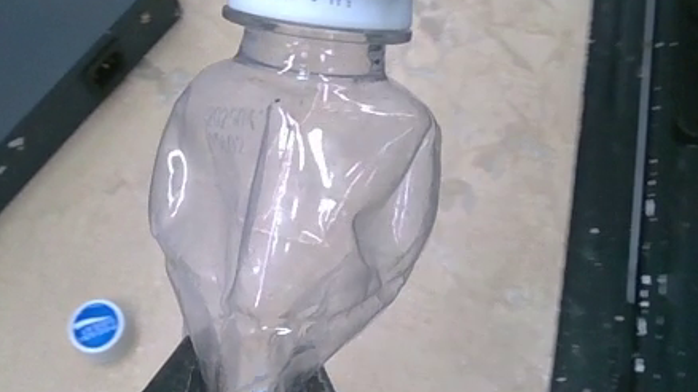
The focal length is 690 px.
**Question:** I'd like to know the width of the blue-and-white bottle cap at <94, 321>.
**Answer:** 2.9 centimeters

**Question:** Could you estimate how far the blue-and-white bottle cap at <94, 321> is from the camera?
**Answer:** 35.6 centimeters

